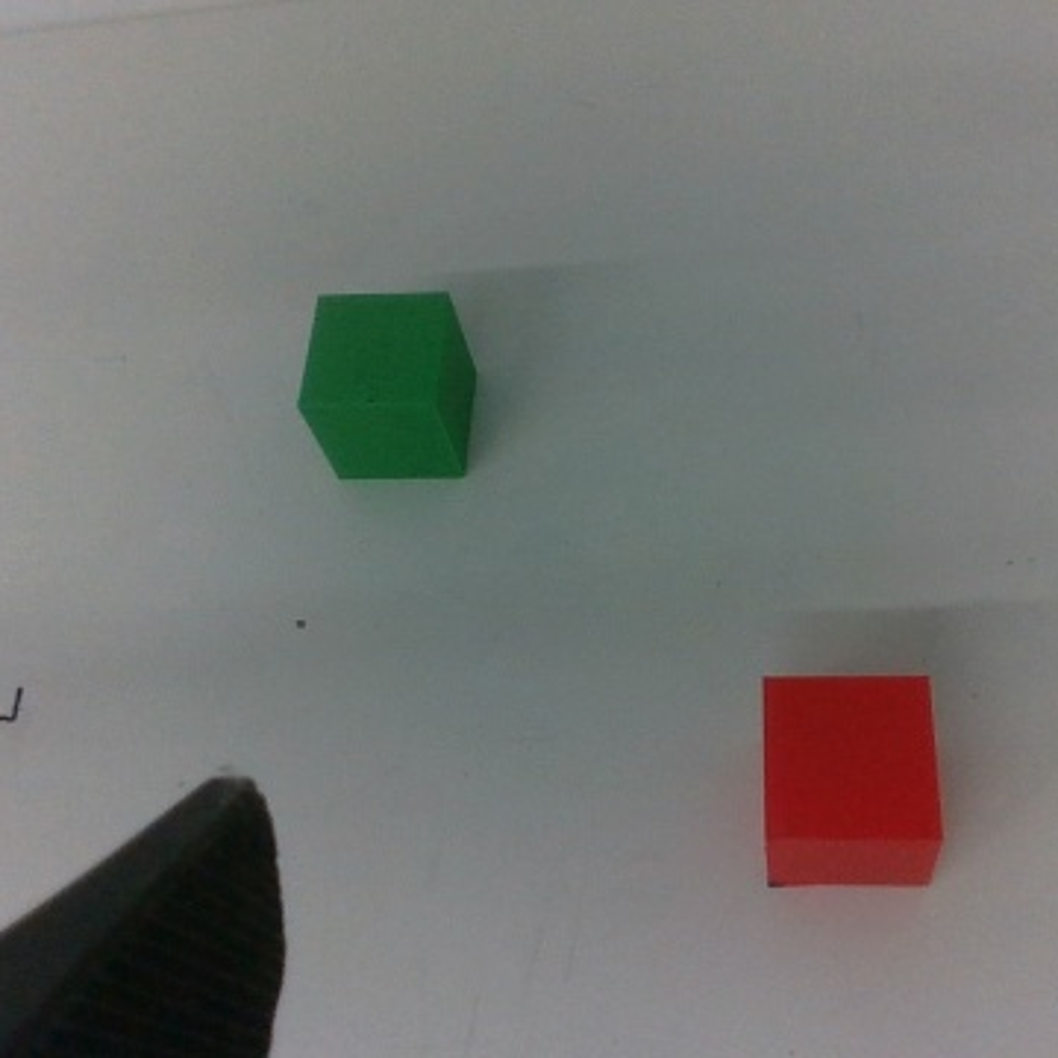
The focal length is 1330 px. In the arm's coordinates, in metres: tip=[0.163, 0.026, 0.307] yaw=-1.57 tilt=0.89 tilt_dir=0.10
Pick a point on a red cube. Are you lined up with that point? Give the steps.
Red cube: at (853, 777)
Where the gripper would land if lowered vertically: below the picture
Gap right in the picture ≈ 0.032 m
Gap up in the picture ≈ 0.097 m
Picture right, in the arm's axes = (cos(yaw), sin(yaw)) = (cos(-1.57), sin(-1.57)) = (0.001, -1.000)
Picture up, in the arm's axes = (-sin(yaw), cos(yaw)) = (1.000, 0.001)
Move = gap right * picture right + gap up * picture up = 0.032 * (0.001, -1.000) + 0.097 * (1.000, 0.001) = (0.097, -0.032) m
New position = tip + move = (0.163, 0.026) + (0.097, -0.032) = (0.260, -0.006) m
Length of the move = sqrt(0.097^2 + (-0.032)^2) = 0.102 m
Lined up (within 0.02 m)? 0.102 >= 0.02, so no
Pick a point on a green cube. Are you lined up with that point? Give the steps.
Green cube: at (386, 386)
Where the gripper would land if lowered vertically: below the picture
Gap right in the picture ≈ -0.114 m
Gap up in the picture ≈ 0.241 m
Picture right, in the arm's axes = (cos(yaw), sin(yaw)) = (cos(-1.57), sin(-1.57)) = (0.001, -1.000)
Picture up, in the arm's axes = (-sin(yaw), cos(yaw)) = (1.000, 0.001)
Move = gap right * picture right + gap up * picture up = -0.114 * (0.001, -1.000) + 0.241 * (1.000, 0.001) = (0.241, 0.114) m
New position = tip + move = (0.163, 0.026) + (0.241, 0.114) = (0.404, 0.140) m
Length of the move = sqrt(0.241^2 + 0.114^2) = 0.267 m
Lined up (within 0.02 m)? 0.267 >= 0.02, so no
